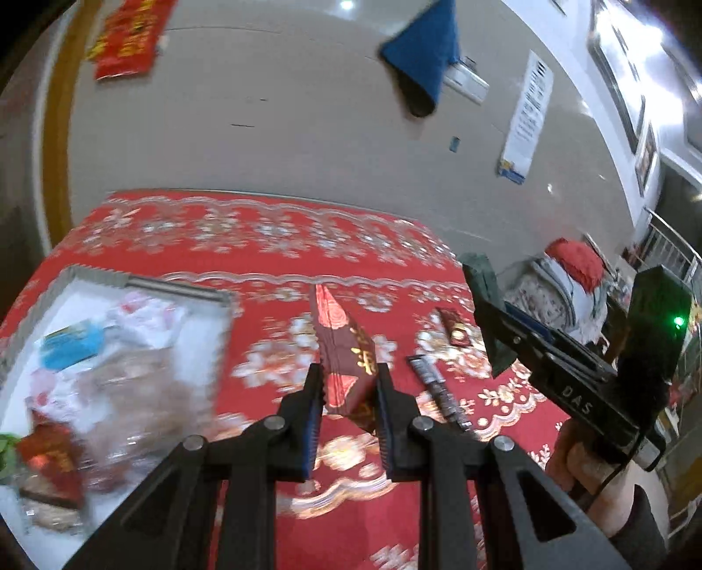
[request] checking depth order, pixel <514, 436> or pixel <342, 478> nearer the camera?
[reply] pixel <342, 478>
[request] I'd like the distance from the camera to pixel <369, 322>. Report lengths in inches. Round it.
[reply] roughly 13 in
[request] Estimate the distance from the camera to pixel <240, 359>. Report lengths in inches. Round it.
[reply] roughly 9 in
[request] When you look at this picture and think about how far things are from the camera, which would you say is nearer, pixel <171, 262> or pixel <172, 123>?
[reply] pixel <171, 262>
[request] So how far away from us is pixel <120, 293> in this picture? Report lengths in inches. Round it.
[reply] roughly 8 in
